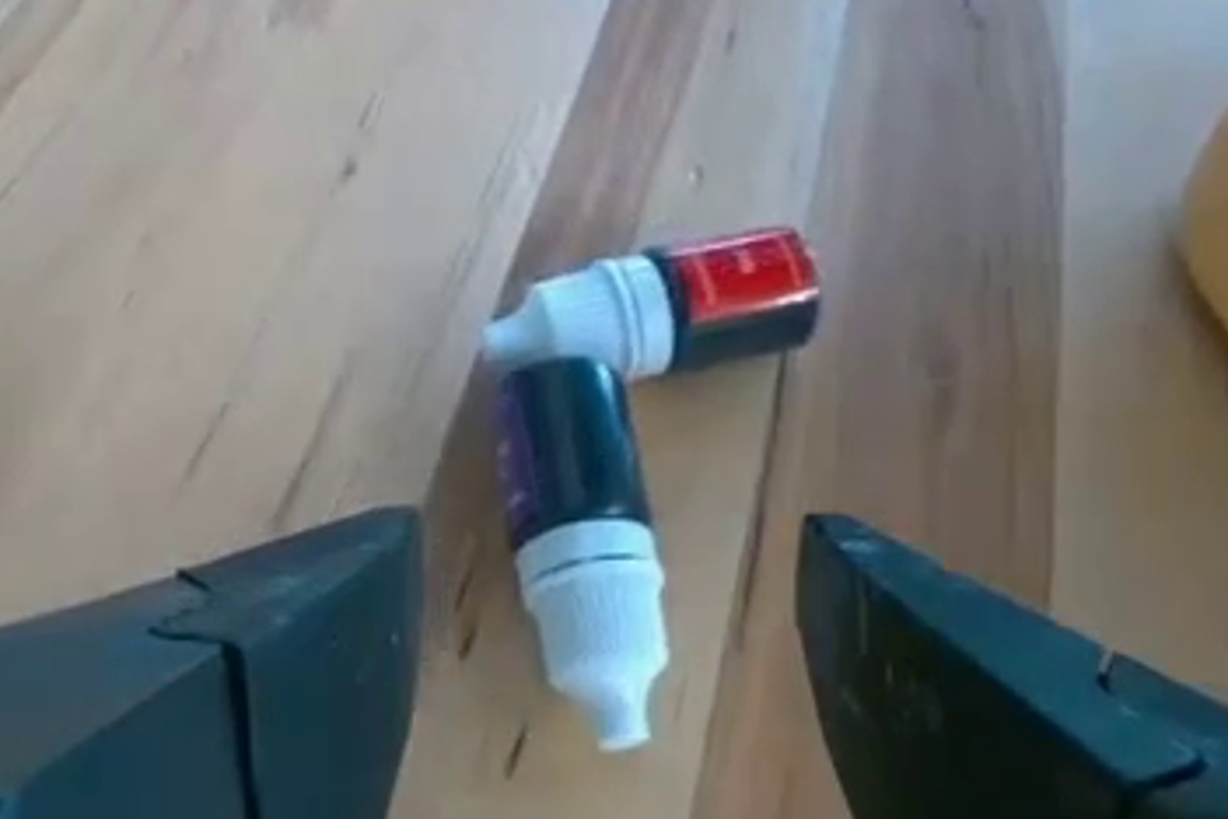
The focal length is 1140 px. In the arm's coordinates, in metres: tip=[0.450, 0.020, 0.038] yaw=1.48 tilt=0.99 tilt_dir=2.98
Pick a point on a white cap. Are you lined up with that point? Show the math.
White cap: at (586, 565)
Spot straight below the gripper: (579, 674)
Error right in the image ≈ 0.001 m
Error up in the image ≈ 0.012 m
Image right, in the arm's axes = (cos(yaw), sin(yaw)) = (cos(1.48), sin(1.48)) = (0.091, 0.996)
Image up, in the arm's axes = (-sin(yaw), cos(yaw)) = (-0.996, 0.091)
Move = error right · image right + error up · image up = 0.001 · (0.091, 0.996) + 0.012 · (-0.996, 0.091) = (-0.012, 0.002) m
Target = tip + move = (0.450, 0.020) + (-0.012, 0.002) = (0.438, 0.022) m
Distance to move = √((-0.012)² + 0.002²) = 0.012 m
Lined up (within 0.02 m)? 0.012 < 0.02, so yes
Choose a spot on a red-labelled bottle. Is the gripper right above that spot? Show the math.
Red-labelled bottle: at (694, 306)
Spot straight below the gripper: (579, 674)
Error right in the image ≈ 0.017 m
Error up in the image ≈ 0.052 m
Image right, in the arm's axes = (cos(yaw), sin(yaw)) = (cos(1.48), sin(1.48)) = (0.091, 0.996)
Image up, in the arm's axes = (-sin(yaw), cos(yaw)) = (-0.996, 0.091)
Move = error right · image right + error up · image up = 0.017 · (0.091, 0.996) + 0.052 · (-0.996, 0.091) = (-0.050, 0.022) m
Target = tip + move = (0.450, 0.020) + (-0.050, 0.022) = (0.400, 0.042) m
Distance to move = √((-0.050)² + 0.022²) = 0.055 m
Lined up (within 0.02 m)? 0.055 ≥ 0.02, so no
